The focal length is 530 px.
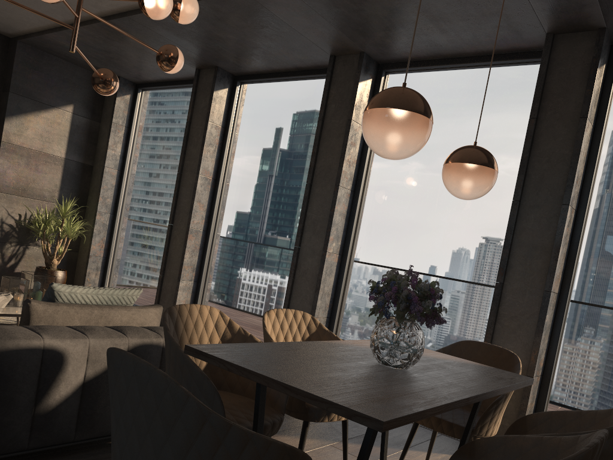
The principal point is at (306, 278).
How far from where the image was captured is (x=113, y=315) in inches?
111

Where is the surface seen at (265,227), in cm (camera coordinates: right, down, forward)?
(-44, -54, 563)

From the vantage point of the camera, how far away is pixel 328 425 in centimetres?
370

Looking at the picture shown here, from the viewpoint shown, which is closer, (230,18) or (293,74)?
(230,18)

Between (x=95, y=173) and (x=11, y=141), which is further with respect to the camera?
(x=95, y=173)

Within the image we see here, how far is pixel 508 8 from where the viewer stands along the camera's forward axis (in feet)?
11.6

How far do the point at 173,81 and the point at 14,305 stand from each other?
12.4 ft

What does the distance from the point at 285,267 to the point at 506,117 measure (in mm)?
2478

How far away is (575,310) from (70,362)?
3304mm

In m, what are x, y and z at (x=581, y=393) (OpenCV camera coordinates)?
(1.94, 0.81, 3.72)

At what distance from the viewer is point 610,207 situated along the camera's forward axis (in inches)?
146

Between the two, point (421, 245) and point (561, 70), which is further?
point (421, 245)

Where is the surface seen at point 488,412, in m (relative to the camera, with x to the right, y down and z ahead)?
(0.89, 0.66, 2.58)

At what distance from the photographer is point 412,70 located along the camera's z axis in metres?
4.72

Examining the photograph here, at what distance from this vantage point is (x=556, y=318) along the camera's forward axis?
3.82 m

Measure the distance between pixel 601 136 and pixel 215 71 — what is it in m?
3.96

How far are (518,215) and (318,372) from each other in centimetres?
267

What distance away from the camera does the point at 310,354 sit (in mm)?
2016

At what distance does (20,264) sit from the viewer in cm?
673

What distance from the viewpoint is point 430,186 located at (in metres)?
4.53

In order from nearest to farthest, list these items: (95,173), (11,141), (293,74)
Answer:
(293,74) → (11,141) → (95,173)

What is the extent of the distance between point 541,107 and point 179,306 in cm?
301

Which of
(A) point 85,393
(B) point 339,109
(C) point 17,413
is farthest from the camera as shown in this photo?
(B) point 339,109
